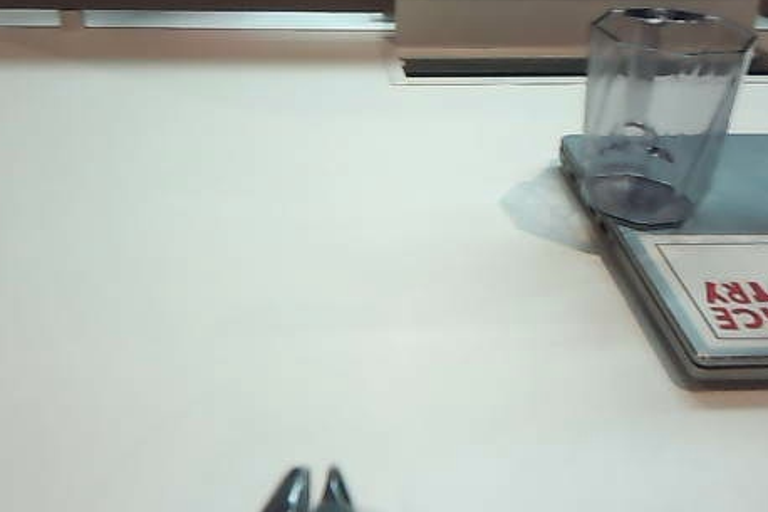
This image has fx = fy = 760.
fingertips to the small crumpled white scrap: 401 mm
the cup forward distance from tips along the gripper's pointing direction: 309 mm
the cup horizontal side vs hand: right
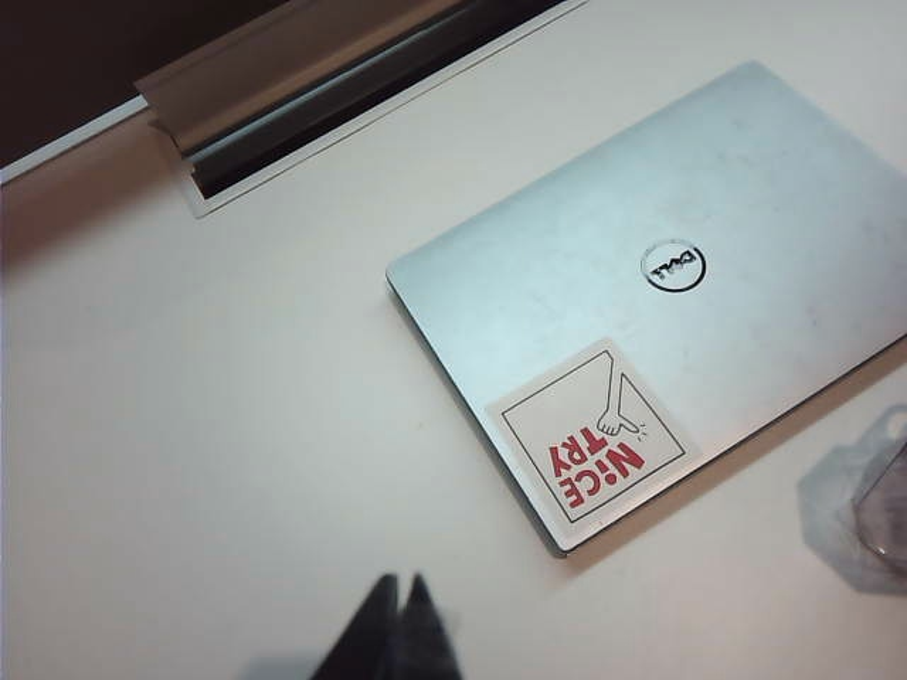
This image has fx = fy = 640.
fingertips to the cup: 354 mm
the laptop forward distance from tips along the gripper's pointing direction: 318 mm
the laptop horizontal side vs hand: right
